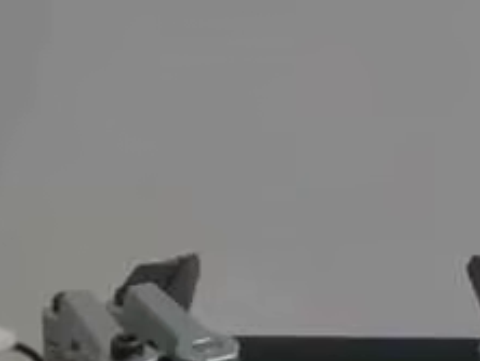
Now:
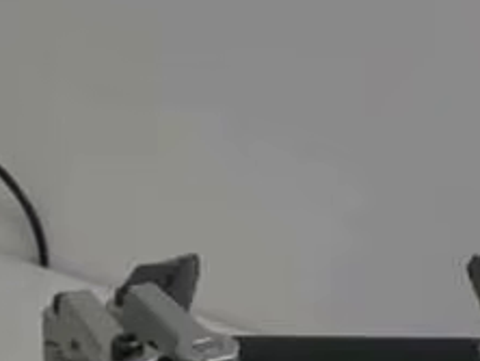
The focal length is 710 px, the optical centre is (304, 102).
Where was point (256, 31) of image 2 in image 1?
[270, 210]
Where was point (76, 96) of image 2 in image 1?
[106, 277]
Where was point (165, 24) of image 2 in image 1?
[186, 207]
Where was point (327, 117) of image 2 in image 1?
[342, 290]
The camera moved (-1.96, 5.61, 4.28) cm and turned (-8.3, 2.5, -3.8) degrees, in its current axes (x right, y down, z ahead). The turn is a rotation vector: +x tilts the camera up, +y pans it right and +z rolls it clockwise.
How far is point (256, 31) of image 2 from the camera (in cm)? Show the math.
Same point in image 1: (270, 210)
Lens distortion: small
Without the rotation = (270, 210) rotated by (8.3, -2.5, 3.8) degrees = (236, 103)
Shift in y = 103 - 31 = 72 px
Pixels from centre = 103 - 102 = 1 px
Depth = (focal length · move down - pixels from centre · move ahead) / shift = (710 · 5.61 - 1 · 4.28) / 72 = (3983.1 - 4.28) / 72 = 3978.82 / 72 = 55.3 cm
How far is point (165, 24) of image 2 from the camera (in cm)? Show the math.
Same point in image 1: (186, 207)
Lens distortion: small
Without the rotation = (186, 207) rotated by (8.3, -2.5, 3.8) degrees = (152, 95)
Shift in y = 95 - 24 = 71 px
Pixels from centre = 95 - 102 = -7 px
Depth = (focal length · move down - pixels from centre · move ahead) / shift = (710 · 5.61 - (-7) · 4.28) / 71 = (3983.1 - (-29.96)) / 71 = 4013.06 / 71 = 56.5 cm
